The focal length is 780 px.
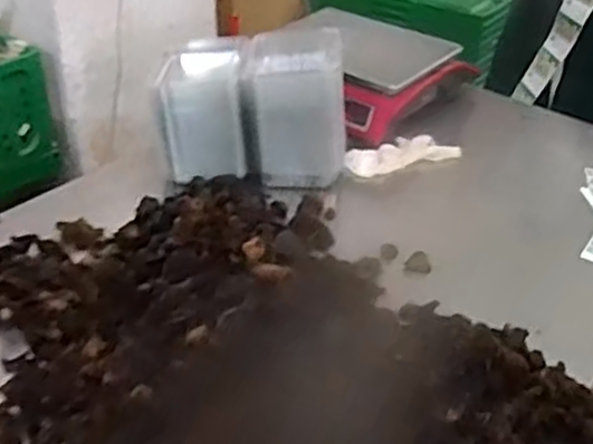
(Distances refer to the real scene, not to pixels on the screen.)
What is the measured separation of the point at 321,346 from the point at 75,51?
3.658ft

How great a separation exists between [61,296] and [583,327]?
1.992 ft

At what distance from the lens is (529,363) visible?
2.582 ft

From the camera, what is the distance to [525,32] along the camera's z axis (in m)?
1.877

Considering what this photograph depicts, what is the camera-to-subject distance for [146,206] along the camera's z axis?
39.45 inches

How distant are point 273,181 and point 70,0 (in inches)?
29.57

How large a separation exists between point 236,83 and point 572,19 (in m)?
0.906

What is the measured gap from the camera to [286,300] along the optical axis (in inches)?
32.21

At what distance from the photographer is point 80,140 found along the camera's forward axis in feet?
5.733

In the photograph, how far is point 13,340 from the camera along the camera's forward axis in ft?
2.897

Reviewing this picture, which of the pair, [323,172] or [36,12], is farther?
[36,12]

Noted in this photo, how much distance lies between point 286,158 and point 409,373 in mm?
448

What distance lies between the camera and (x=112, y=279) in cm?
91.5

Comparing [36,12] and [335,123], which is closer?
[335,123]

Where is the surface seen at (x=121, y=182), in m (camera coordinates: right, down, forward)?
(-0.272, -0.061, 1.200)

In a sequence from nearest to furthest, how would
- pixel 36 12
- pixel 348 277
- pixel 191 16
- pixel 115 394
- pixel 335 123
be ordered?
pixel 115 394, pixel 348 277, pixel 335 123, pixel 36 12, pixel 191 16

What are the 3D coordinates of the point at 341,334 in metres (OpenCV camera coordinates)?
(0.046, 0.115, 0.793)

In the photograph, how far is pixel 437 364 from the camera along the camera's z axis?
76.8 cm

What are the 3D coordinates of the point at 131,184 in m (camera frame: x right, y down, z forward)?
(-0.256, -0.058, 1.199)

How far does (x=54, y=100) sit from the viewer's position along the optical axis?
167.1 centimetres

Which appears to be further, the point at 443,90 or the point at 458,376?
the point at 443,90

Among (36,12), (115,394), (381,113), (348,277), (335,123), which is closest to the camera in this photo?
(115,394)

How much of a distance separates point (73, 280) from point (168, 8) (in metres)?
0.971
